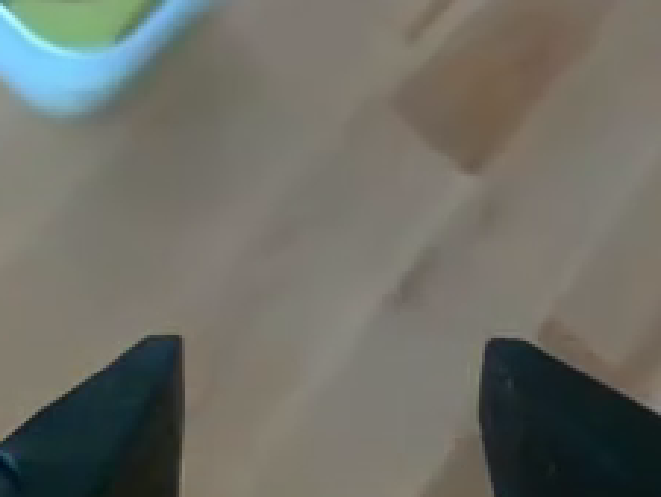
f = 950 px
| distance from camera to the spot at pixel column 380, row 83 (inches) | 12.3 |
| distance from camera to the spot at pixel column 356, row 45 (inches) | 12.3 |
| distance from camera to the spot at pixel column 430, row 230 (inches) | 12.0 |
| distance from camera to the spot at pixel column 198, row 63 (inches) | 11.6 |
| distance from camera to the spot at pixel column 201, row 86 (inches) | 11.6 |
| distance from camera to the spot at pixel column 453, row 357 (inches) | 11.7 |
